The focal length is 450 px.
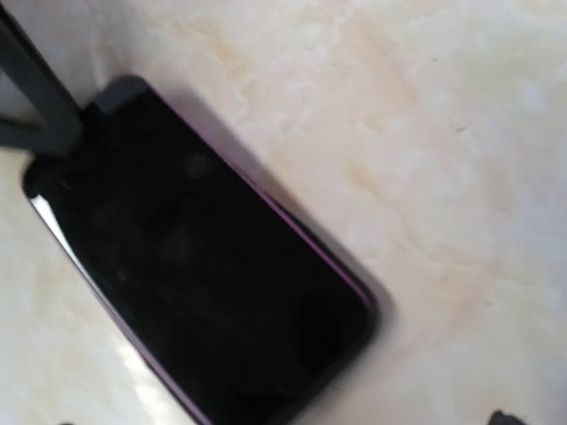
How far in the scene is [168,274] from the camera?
16.0cm

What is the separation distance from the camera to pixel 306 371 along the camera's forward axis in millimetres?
147

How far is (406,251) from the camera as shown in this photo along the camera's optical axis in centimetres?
16.7

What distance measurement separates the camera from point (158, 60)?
0.716 ft

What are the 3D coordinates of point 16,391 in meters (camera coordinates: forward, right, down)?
(0.173, -0.115, 0.078)

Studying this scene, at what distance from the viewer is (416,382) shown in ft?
0.496

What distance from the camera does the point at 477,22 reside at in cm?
19.4

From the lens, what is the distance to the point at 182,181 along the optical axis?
0.172 metres

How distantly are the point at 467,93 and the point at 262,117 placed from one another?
90 millimetres

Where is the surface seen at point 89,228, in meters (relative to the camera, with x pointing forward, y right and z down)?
(0.169, -0.074, 0.006)

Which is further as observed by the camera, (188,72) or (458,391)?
(188,72)

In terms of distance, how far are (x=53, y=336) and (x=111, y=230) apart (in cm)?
5.8

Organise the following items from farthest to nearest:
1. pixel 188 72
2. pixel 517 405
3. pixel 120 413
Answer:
1. pixel 188 72
2. pixel 120 413
3. pixel 517 405

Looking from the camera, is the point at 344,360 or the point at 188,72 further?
the point at 188,72

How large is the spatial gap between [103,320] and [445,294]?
13.6cm

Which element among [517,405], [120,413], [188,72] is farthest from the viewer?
[188,72]

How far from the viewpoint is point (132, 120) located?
183 mm

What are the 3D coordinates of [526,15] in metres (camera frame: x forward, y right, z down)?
(0.191, 0.119, -0.095)

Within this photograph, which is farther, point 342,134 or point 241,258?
point 342,134

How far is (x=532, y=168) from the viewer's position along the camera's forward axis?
0.168 meters

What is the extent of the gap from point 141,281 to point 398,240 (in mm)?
97

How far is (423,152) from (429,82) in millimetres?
34

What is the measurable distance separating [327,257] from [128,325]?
76 millimetres
